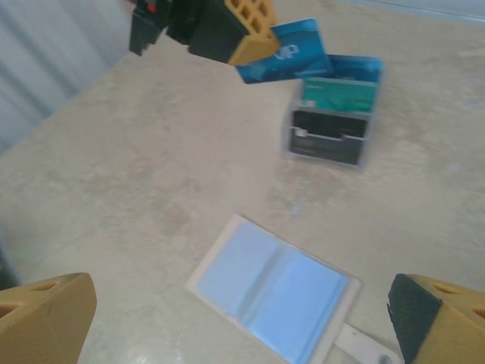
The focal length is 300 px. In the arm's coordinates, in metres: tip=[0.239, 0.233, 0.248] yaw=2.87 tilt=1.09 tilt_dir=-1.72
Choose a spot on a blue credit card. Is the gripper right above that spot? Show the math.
Blue credit card: pixel (300, 58)
Spot straight below the gripper: (301, 353)
Gap right in the image ≈ 0.034 m
Gap up in the image ≈ 0.191 m
Image right, in the arm's axes = (cos(yaw), sin(yaw)) = (cos(2.87), sin(2.87)) = (-0.963, 0.268)
Image up, in the arm's axes = (-sin(yaw), cos(yaw)) = (-0.268, -0.963)
Move = gap right × image right + gap up × image up = 0.034 × (-0.963, 0.268) + 0.191 × (-0.268, -0.963) = (-0.084, -0.175) m
Target = tip + move = (0.239, 0.233) + (-0.084, -0.175) = (0.155, 0.058) m
Length of the move = √((-0.084)² + (-0.175)²) = 0.194 m
Lined up (within 0.02 m)? 0.194 ≥ 0.02, so no
